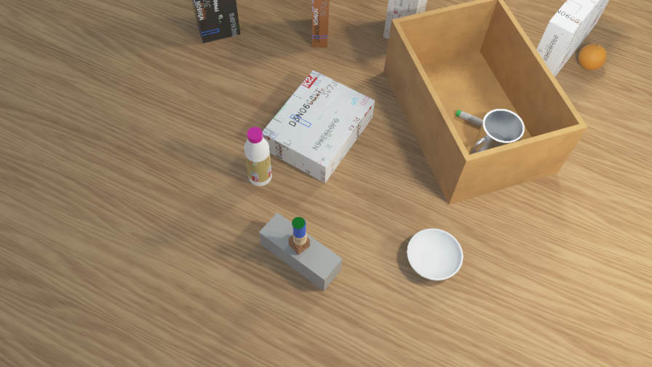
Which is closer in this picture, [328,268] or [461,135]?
[328,268]

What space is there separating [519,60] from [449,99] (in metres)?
0.18

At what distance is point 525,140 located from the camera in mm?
1192

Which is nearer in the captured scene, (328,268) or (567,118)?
(328,268)

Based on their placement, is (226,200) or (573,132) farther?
(226,200)

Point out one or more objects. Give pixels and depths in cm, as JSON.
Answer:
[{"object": "mug", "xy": [498, 129], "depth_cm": 138.5}, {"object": "box", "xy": [568, 30], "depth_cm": 130.9}, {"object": "bowl", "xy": [434, 254], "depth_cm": 124.8}, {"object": "bottle", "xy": [257, 157], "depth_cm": 123.0}]

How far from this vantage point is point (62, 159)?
1.35 m

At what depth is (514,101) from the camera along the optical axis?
4.708 ft

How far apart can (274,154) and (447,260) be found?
430mm

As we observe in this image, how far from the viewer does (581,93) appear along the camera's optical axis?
1.47m

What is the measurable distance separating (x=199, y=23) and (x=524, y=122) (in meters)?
0.79

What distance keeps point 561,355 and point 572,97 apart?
62.2 cm

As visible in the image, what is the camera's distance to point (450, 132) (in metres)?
1.20

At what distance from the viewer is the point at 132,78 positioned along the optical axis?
1.46 m

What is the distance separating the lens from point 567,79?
1.50 meters

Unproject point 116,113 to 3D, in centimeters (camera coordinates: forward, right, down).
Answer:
(141.2, -47.3, -15.9)

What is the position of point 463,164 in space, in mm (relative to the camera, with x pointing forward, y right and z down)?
(1184, 260, -35)

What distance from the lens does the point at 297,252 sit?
1.18 m
